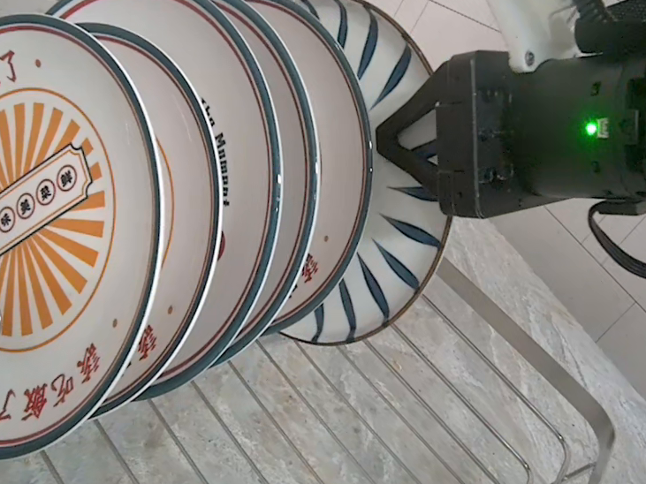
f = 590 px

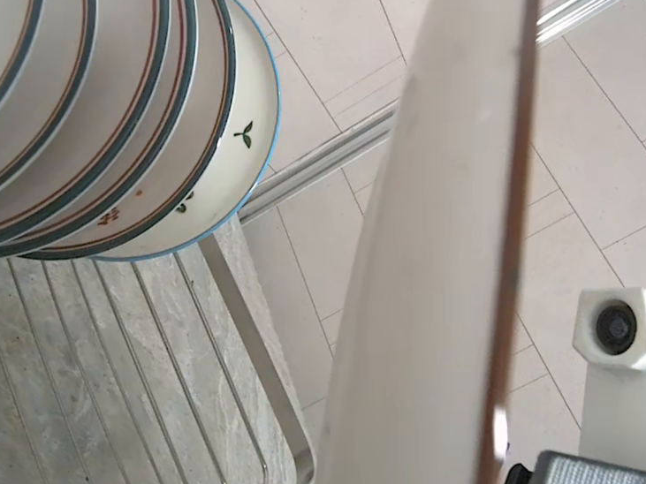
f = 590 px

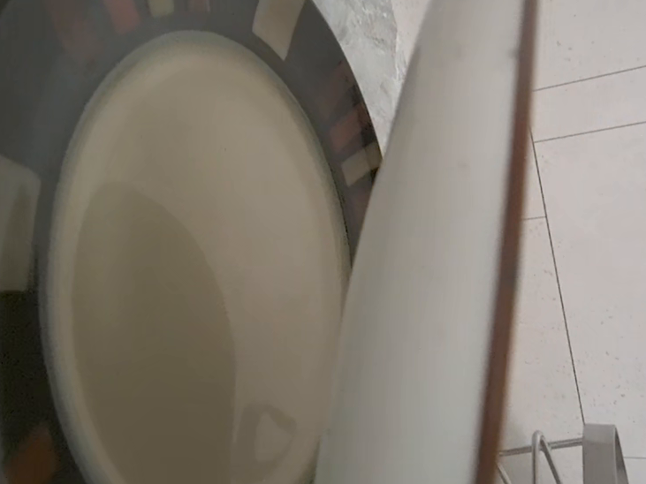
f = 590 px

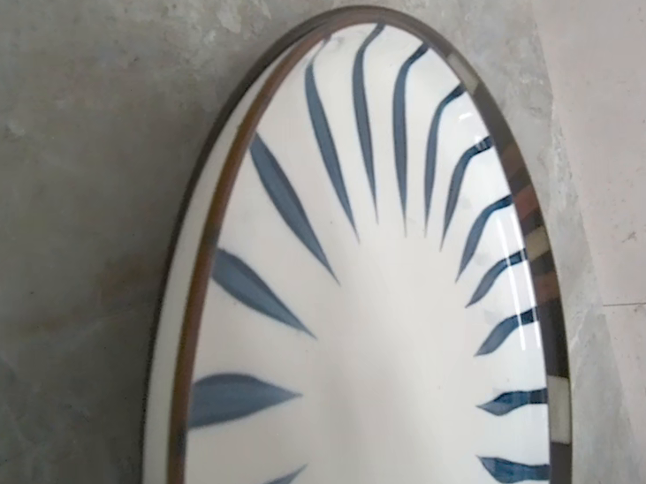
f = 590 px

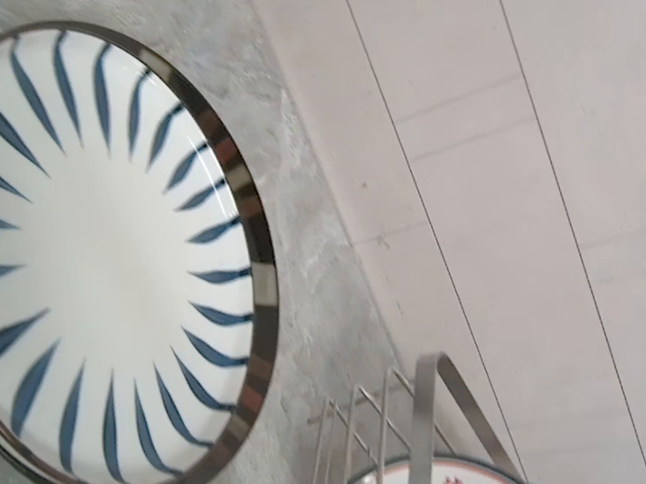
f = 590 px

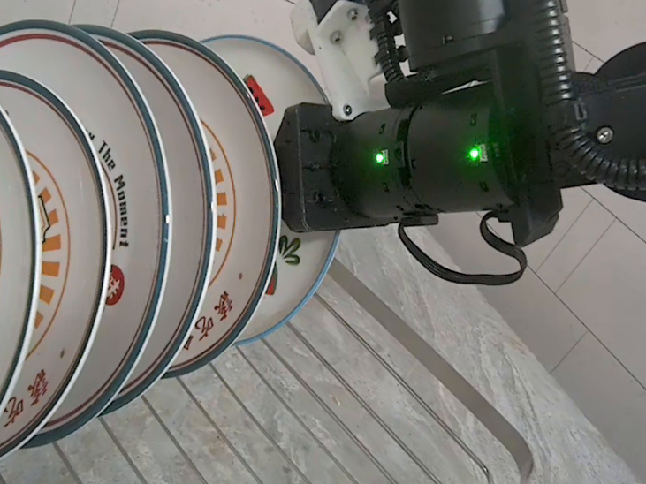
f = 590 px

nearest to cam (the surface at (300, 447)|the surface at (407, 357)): The surface at (300, 447)
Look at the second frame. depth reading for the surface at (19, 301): 391 mm
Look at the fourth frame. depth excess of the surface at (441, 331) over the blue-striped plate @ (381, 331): 31 mm
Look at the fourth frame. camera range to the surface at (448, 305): 209 mm
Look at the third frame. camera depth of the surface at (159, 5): 173 mm
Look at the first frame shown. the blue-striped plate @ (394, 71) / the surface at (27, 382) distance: 253 mm
